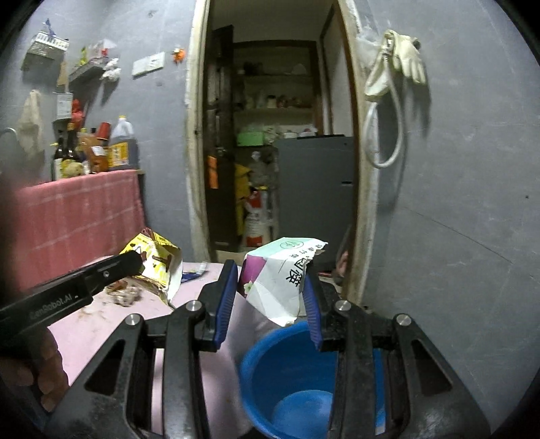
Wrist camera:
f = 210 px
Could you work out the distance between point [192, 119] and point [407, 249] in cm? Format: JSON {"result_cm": 96.9}
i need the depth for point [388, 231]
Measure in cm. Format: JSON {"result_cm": 77.7}
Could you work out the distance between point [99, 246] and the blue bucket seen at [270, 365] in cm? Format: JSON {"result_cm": 58.5}
